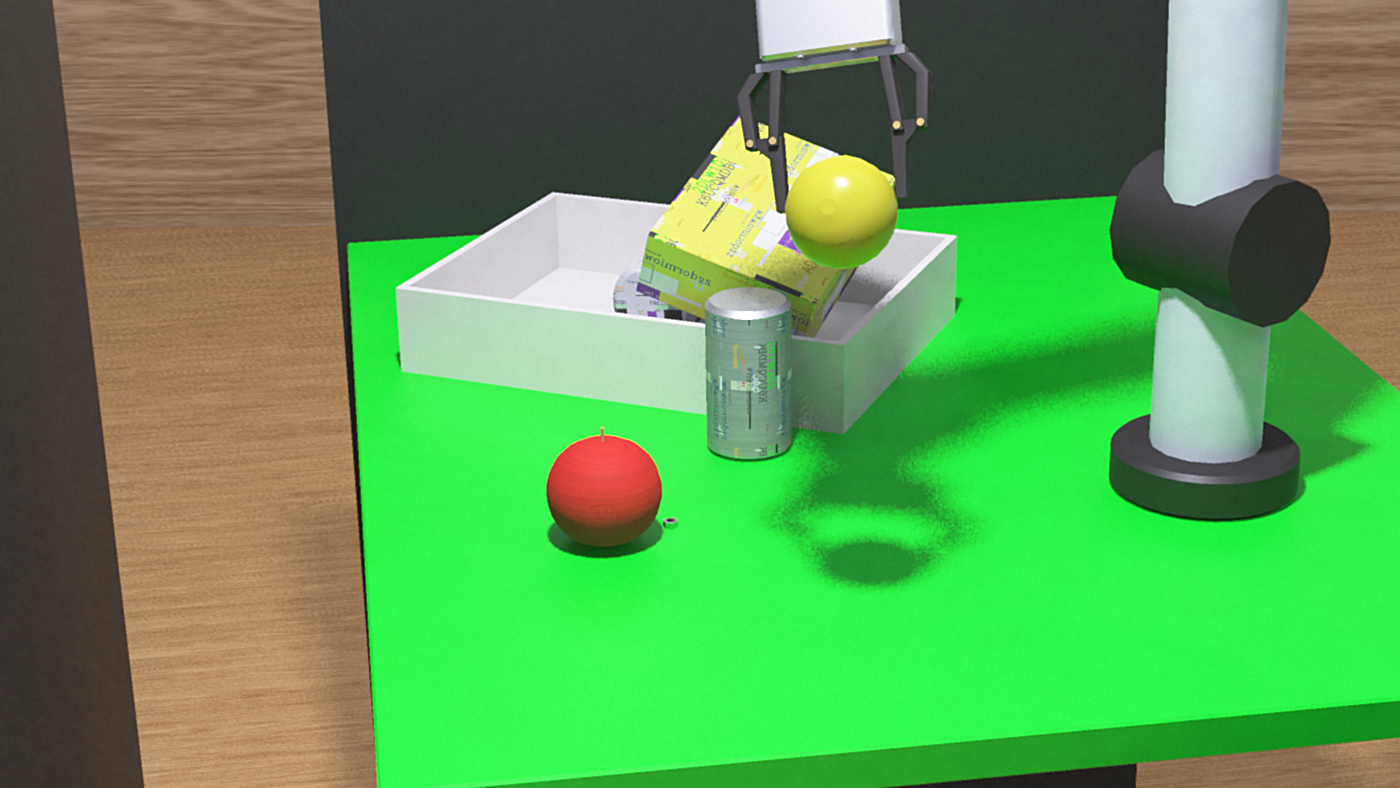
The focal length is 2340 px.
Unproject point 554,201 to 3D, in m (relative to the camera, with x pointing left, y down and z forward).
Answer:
(0.138, -0.182, 2.222)

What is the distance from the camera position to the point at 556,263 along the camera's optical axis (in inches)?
88.33

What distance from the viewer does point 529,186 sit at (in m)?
2.35

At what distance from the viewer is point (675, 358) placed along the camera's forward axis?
1894 millimetres

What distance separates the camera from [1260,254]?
162.6 centimetres

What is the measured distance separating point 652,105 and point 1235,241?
862mm

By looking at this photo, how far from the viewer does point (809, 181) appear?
4.724 feet

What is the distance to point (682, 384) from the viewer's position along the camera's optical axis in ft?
6.23

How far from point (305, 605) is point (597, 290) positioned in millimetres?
1553

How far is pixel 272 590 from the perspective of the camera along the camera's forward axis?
3.64 metres

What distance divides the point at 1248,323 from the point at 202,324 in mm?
3434

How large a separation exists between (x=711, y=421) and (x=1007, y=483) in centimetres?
23.2

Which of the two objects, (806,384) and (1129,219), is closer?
(1129,219)

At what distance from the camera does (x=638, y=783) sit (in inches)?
54.50

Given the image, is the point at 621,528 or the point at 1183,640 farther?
the point at 621,528

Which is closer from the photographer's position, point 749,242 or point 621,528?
point 621,528

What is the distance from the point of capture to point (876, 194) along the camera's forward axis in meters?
1.43

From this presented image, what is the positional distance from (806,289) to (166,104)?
3.74 m

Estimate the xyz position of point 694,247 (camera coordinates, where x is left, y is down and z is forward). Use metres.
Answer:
(0.004, -0.117, 1.873)

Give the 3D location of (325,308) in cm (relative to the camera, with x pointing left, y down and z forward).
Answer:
(77.9, -17.8, 487.9)

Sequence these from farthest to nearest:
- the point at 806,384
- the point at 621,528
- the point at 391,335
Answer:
the point at 391,335 → the point at 806,384 → the point at 621,528

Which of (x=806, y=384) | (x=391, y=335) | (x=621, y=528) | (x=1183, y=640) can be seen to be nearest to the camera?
(x=1183, y=640)

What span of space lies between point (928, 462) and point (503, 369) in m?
0.38
